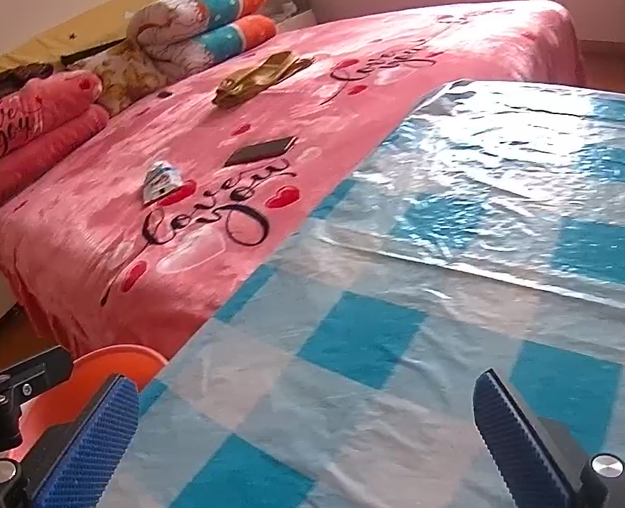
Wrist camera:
<question>Find the depth of the spot at pixel (578,385). Report lengths in centimetres. Roughly is fine.</question>
<answer>Roughly 18 cm.</answer>
<question>Next: the spot at pixel (315,118) or the spot at pixel (50,146), which is closer to the camera?</question>
<answer>The spot at pixel (315,118).</answer>
<question>What is the direct line distance between the spot at pixel (567,369) and the spot at pixel (315,118)? Report lengths in centimetres. Roughly is fine.</question>
<answer>Roughly 75 cm.</answer>
<question>How far is the spot at pixel (283,43) located from the spot at pixel (565,444)? Report lengths in centimetres. Roughly is fine.</question>
<answer>Roughly 205 cm.</answer>
